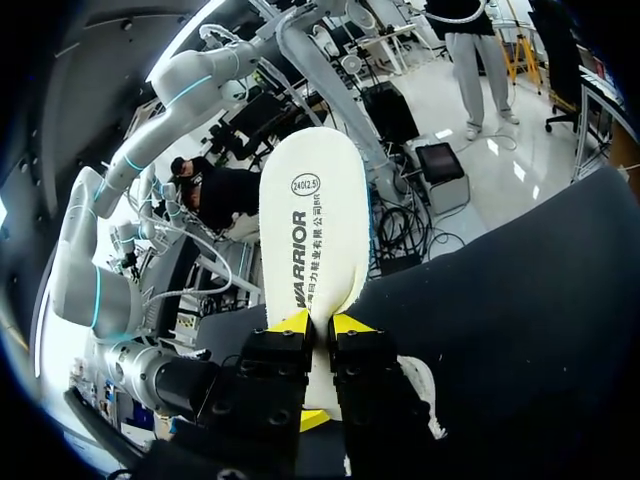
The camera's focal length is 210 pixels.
1. Would the spot at [431, 180] be more than 450 mm from the camera in this shot? True or false?
True.
2. Which one is less deep in the scene, the spot at [384, 254] or the spot at [442, 189]?
The spot at [442, 189].
3. Which of these is closer to the viewer: the spot at [320, 307] or the spot at [296, 340]?
The spot at [296, 340].
4. For my depth test, please say which of the spot at [462, 314] and the spot at [235, 137] is the farther object.
The spot at [235, 137].
